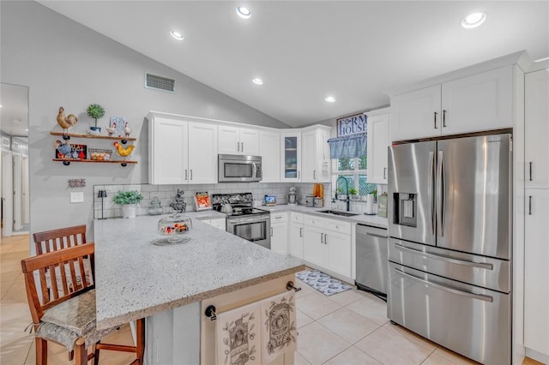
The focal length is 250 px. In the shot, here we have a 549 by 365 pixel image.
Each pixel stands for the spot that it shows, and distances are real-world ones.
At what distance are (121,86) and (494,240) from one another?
4473mm

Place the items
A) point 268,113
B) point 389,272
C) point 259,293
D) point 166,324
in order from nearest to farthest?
point 166,324 → point 259,293 → point 389,272 → point 268,113

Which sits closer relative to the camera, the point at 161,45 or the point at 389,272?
the point at 389,272

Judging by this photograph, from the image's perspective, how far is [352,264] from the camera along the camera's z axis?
11.2 feet

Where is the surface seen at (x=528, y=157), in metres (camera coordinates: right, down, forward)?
(2.06, -0.20, 2.06)

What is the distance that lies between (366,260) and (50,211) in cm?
394

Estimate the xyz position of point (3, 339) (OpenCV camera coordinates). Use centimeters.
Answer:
(-251, 146, 236)

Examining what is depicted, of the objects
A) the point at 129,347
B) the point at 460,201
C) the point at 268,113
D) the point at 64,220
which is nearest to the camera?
the point at 129,347

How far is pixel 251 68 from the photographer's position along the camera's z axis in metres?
3.40

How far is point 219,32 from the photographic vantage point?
2805 mm

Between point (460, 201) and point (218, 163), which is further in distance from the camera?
point (218, 163)

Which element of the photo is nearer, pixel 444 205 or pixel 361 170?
pixel 444 205

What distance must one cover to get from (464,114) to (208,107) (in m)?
3.45

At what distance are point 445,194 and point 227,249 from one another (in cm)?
186

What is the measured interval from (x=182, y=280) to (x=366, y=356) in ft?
5.89

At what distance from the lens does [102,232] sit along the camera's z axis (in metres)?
2.53

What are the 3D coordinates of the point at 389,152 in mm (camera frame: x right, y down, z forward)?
(1171, -303, 2605)

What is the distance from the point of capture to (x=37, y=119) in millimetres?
3035

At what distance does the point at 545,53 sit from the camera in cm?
224

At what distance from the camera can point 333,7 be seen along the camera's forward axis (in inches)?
85.9

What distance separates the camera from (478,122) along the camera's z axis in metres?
2.09

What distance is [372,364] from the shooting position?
6.74 ft

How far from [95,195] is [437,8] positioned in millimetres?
4151
